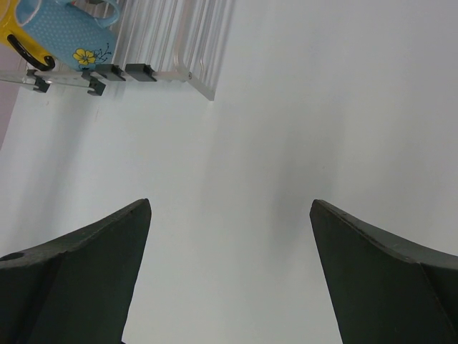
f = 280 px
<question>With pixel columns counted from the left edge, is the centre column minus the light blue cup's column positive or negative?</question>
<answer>positive</answer>
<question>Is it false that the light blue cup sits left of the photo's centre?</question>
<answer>no</answer>
